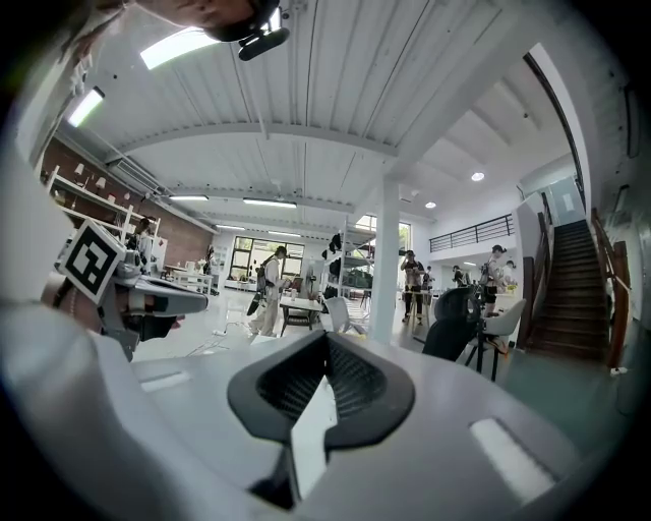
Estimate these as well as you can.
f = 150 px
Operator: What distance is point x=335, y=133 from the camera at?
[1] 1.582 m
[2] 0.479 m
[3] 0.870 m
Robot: 1
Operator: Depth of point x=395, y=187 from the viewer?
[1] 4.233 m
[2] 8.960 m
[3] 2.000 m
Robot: 3
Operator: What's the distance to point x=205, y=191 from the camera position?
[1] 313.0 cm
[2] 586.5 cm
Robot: 1
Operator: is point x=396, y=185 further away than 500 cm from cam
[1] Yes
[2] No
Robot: 2
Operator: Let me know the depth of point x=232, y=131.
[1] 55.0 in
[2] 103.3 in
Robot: 1
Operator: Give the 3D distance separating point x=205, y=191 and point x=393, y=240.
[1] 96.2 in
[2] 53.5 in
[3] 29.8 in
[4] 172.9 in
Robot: 4
